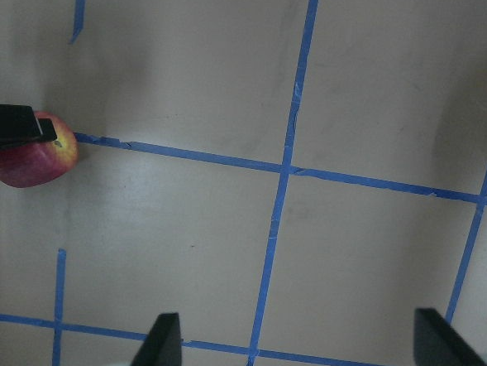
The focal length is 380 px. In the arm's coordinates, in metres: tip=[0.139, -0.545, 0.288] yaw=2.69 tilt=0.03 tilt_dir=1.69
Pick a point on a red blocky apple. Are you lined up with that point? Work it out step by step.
Red blocky apple: at (31, 164)
Spot straight below the gripper: (272, 196)
Gap right in the picture ≈ -0.235 m
Gap up in the picture ≈ 0.048 m
Picture right, in the arm's axes = (cos(yaw), sin(yaw)) = (cos(2.69), sin(2.69)) = (-0.900, 0.436)
Picture up, in the arm's axes = (-sin(yaw), cos(yaw)) = (-0.436, -0.900)
Move = gap right × picture right + gap up × picture up = -0.235 × (-0.900, 0.436) + 0.048 × (-0.436, -0.900) = (0.191, -0.146) m
Goal = tip + move = (0.139, -0.545) + (0.191, -0.146) = (0.330, -0.691) m
Length of the move = √(0.191² + (-0.146)²) = 0.240 m
Lined up (within 0.02 m)? 0.240 ≥ 0.02, so no
